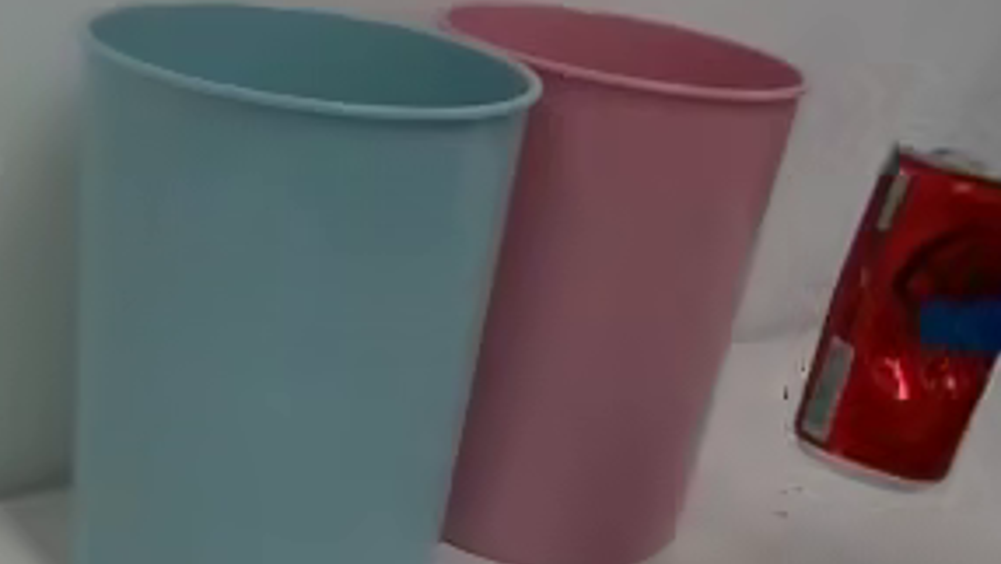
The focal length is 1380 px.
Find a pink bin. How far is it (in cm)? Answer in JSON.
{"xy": [638, 201], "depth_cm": 54.4}
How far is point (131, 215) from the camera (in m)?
0.445
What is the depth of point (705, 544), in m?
0.659
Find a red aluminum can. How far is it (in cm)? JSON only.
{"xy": [869, 380], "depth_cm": 45.2}
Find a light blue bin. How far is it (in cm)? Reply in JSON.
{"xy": [288, 278], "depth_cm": 43.5}
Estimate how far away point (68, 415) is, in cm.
60.6
